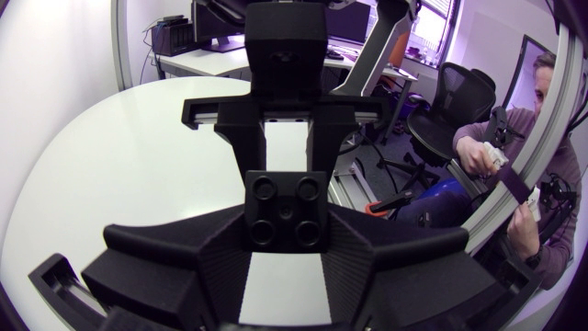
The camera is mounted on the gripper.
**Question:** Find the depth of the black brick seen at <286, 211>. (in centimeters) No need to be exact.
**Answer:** about 8 cm

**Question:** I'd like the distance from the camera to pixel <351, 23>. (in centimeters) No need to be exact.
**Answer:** about 163 cm

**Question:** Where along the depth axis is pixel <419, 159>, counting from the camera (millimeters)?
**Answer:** about 1641 mm

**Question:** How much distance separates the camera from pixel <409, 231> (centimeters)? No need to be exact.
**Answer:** about 5 cm

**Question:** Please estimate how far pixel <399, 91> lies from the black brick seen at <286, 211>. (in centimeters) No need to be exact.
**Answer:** about 232 cm

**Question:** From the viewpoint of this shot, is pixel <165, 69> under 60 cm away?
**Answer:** no

